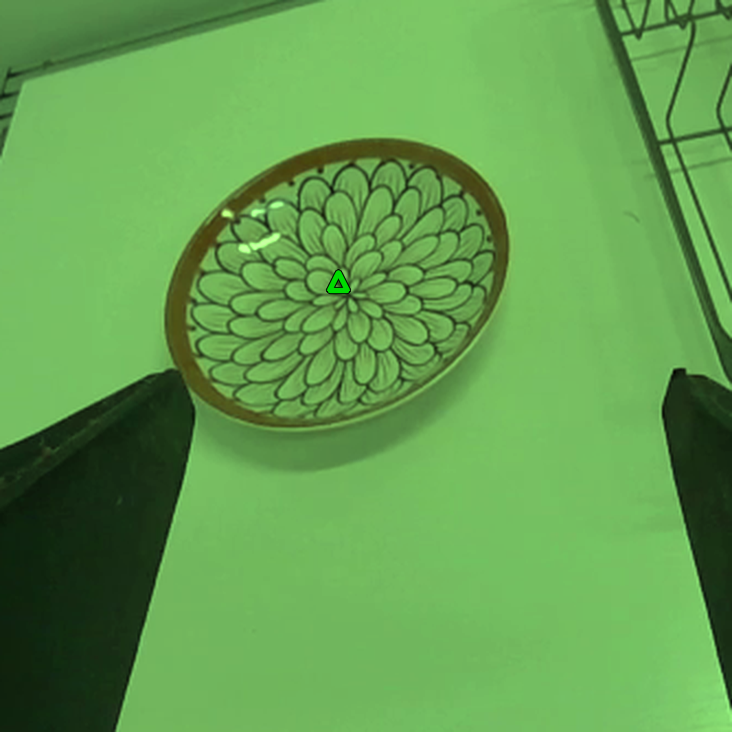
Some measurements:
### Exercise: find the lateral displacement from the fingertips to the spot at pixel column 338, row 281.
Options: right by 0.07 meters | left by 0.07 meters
left by 0.07 meters

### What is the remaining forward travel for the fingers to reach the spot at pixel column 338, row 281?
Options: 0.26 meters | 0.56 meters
0.26 meters

